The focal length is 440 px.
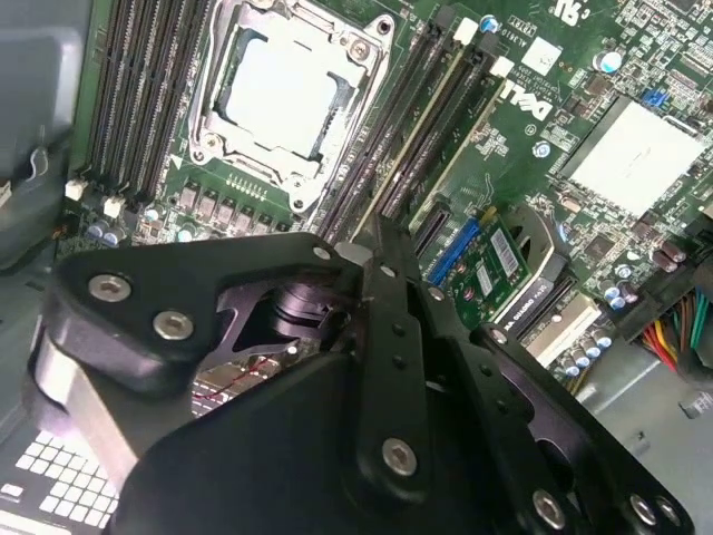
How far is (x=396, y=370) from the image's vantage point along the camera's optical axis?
0.273 ft

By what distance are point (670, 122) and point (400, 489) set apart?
21.5 cm

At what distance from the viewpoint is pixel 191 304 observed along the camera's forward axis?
7.9 cm

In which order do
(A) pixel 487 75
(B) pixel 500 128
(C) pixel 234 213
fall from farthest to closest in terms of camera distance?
(C) pixel 234 213
(B) pixel 500 128
(A) pixel 487 75

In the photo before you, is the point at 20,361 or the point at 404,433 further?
the point at 20,361

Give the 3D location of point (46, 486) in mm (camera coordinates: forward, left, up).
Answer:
(183, 129, -93)

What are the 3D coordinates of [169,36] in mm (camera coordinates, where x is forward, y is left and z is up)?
(195, 83, 102)

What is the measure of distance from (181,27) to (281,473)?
19.9cm

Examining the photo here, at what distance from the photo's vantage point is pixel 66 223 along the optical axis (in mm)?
249

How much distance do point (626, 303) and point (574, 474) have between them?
183 mm

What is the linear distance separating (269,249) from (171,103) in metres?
0.14

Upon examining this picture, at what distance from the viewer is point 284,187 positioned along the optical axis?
0.23 m

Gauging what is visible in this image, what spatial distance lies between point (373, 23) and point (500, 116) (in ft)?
0.23

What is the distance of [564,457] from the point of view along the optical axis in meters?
0.10

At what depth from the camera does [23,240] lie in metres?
0.23

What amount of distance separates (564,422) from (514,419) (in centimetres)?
2.5

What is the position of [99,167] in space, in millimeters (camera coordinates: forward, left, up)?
(229, 134, 51)

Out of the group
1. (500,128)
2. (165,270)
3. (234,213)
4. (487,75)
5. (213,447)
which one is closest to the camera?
(213,447)

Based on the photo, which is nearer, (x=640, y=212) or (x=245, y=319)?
(x=245, y=319)

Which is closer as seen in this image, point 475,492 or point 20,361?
point 475,492

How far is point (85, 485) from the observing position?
191 mm

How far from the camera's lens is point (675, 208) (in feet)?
0.73

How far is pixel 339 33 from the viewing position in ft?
0.62
